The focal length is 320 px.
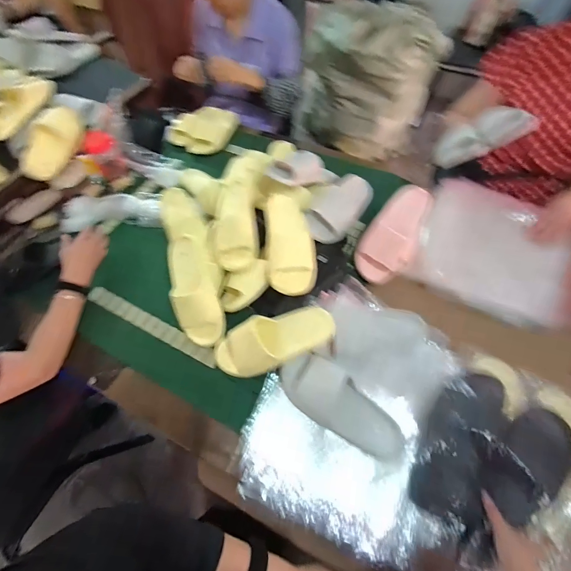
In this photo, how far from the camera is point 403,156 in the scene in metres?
1.945

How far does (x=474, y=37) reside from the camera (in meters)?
1.643

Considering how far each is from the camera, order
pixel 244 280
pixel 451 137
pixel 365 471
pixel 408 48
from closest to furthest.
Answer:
pixel 365 471 → pixel 244 280 → pixel 451 137 → pixel 408 48

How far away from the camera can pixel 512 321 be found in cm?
76.6

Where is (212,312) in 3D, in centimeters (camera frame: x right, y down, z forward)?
(-16.4, 6.1, 71.6)

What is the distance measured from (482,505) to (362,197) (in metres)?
0.678

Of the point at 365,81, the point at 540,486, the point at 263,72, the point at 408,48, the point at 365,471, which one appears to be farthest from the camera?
the point at 365,81

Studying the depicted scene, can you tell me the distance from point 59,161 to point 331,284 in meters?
0.882

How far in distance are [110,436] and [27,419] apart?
48.9 cm

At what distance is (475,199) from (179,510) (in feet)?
4.221

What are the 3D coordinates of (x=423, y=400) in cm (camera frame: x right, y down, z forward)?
(27.4, 22.9, 66.1)

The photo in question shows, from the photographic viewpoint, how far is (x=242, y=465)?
1.989 ft

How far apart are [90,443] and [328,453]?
949 millimetres

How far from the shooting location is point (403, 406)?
2.165 feet

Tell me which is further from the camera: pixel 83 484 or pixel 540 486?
pixel 83 484

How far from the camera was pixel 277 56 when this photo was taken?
1053 millimetres

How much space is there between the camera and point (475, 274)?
88.2 centimetres

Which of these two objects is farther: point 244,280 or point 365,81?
point 365,81

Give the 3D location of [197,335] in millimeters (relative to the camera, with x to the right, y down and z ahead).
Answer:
(-194, 110, 709)

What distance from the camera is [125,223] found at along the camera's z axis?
926 mm

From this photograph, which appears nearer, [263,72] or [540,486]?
[540,486]

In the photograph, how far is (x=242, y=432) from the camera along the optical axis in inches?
24.84

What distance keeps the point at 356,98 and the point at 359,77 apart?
88 millimetres
